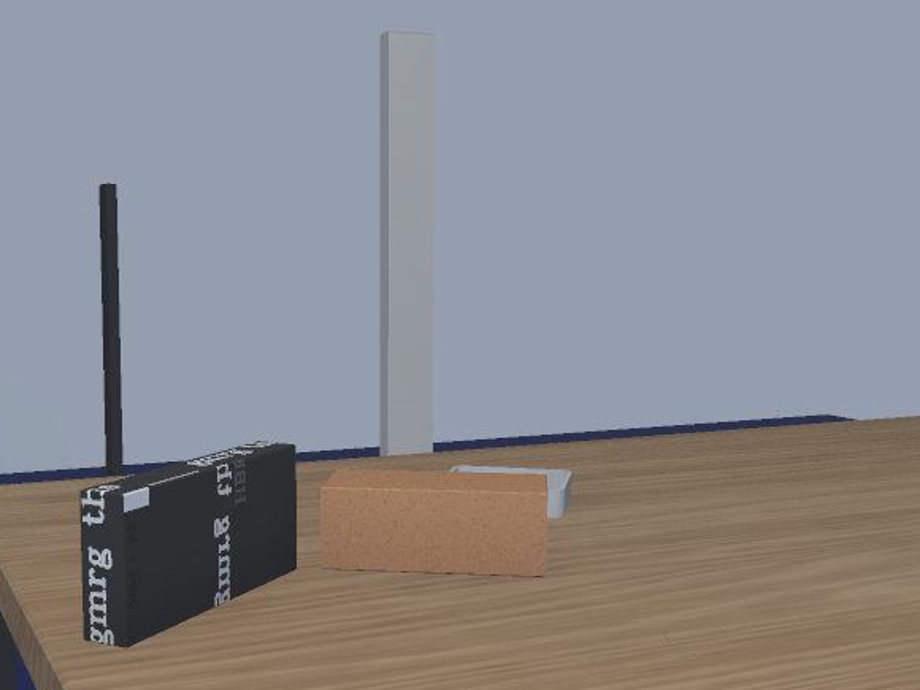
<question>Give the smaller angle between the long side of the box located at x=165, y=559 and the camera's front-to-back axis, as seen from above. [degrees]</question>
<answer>23</answer>
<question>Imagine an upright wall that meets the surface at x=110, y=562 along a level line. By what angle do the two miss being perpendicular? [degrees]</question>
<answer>90</answer>
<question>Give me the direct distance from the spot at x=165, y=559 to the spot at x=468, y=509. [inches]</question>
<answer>6.8</answer>
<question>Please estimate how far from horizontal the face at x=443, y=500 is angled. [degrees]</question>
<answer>89</answer>
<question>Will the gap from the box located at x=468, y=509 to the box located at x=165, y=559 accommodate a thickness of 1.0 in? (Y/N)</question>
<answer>N</answer>
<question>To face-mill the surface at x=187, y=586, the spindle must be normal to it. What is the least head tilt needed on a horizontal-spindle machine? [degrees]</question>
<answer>0</answer>
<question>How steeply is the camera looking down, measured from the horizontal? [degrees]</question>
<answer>5</answer>
